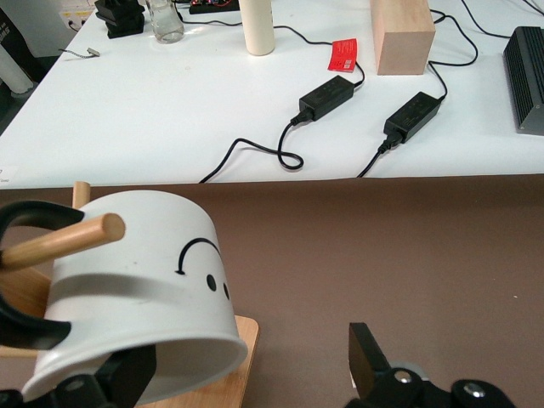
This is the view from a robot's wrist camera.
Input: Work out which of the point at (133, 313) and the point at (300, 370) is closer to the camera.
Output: The point at (133, 313)
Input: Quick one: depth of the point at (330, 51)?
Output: ~29.1 inches
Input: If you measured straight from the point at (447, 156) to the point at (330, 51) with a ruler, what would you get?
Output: ~14.5 inches
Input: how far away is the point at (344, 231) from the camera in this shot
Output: ~18.6 inches
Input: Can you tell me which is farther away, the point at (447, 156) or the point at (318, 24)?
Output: The point at (318, 24)
